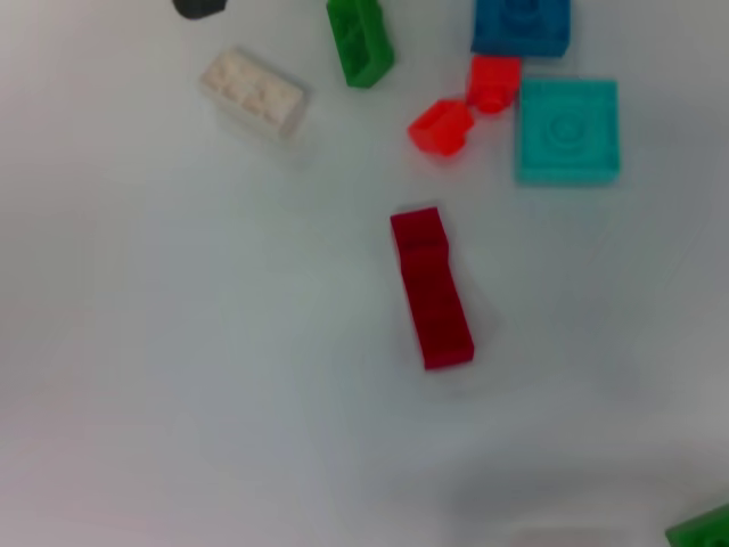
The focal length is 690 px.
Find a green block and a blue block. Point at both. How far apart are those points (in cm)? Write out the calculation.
Green block: at (358, 25), depth ≈ 23.2 cm
Blue block: at (513, 27), depth ≈ 23.5 cm
Gap in the image plane ≈ 5.2 cm
Depth gap = 23.5 - 23.2 = 0.3 cm
Total distance = √(gap in the image plane² + depth gap²) = √(5.2² + 0.3²) = 5.2 cm
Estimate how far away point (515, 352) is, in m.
0.22
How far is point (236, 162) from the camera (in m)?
0.23
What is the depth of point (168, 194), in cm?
23.3
